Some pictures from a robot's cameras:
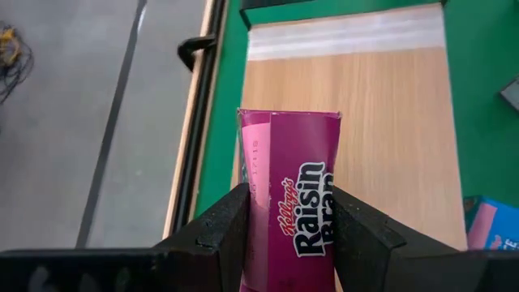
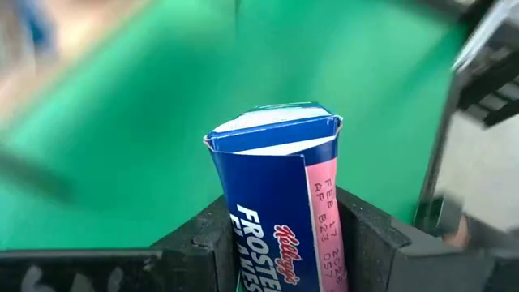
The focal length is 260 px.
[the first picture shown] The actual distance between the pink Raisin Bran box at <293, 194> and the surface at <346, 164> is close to 16.3 centimeters.
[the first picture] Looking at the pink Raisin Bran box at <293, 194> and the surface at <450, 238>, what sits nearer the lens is the pink Raisin Bran box at <293, 194>.
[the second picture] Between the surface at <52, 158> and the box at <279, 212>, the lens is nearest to the box at <279, 212>.
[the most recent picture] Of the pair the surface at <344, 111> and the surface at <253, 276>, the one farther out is the surface at <344, 111>.
